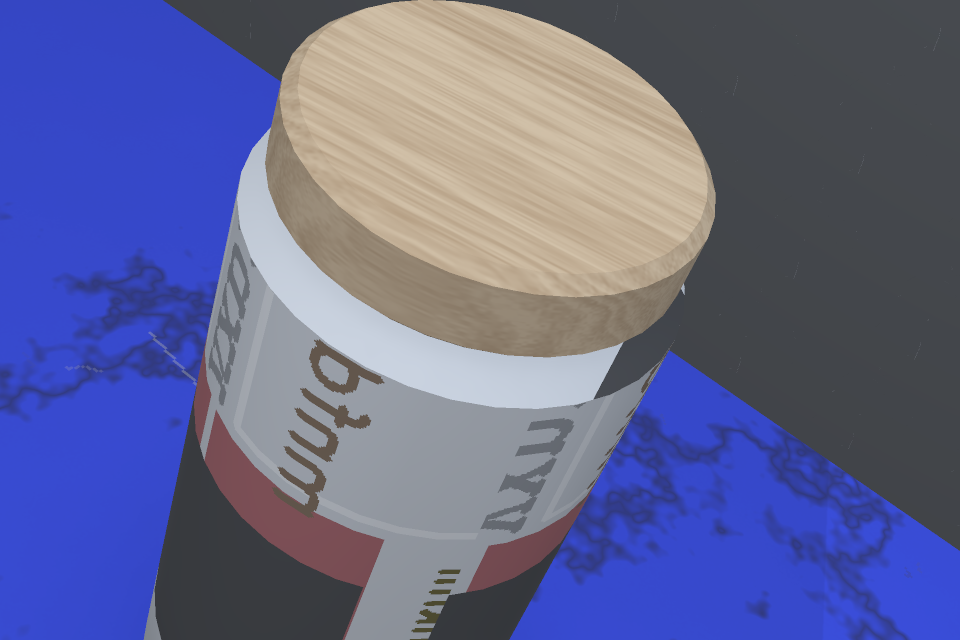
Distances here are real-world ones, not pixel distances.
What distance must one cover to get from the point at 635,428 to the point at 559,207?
193 millimetres

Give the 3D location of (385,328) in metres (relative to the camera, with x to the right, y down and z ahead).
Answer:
(-0.012, 0.001, 0.173)

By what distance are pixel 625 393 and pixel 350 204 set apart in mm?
48

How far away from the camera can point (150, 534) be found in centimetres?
29.4

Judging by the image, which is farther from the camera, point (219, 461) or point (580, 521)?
point (580, 521)

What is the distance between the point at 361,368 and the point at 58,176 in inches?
8.64

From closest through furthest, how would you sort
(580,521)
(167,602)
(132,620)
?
1. (167,602)
2. (132,620)
3. (580,521)

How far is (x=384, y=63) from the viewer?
186mm

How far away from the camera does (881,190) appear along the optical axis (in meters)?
0.57

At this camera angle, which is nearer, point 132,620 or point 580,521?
point 132,620

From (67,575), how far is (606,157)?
0.16m

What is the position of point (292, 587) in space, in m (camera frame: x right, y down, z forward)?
(-0.029, 0.041, 0.207)

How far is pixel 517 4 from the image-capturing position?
2.050 ft

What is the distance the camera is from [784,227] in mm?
601

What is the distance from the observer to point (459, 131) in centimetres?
17.9

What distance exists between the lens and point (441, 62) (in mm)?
190

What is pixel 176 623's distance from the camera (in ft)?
0.78
